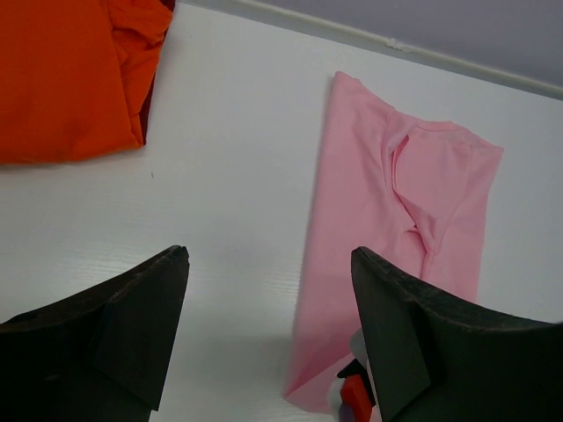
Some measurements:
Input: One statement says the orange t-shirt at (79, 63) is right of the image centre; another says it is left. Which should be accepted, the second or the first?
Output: The second
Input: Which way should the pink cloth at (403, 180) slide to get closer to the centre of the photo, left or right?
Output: Left
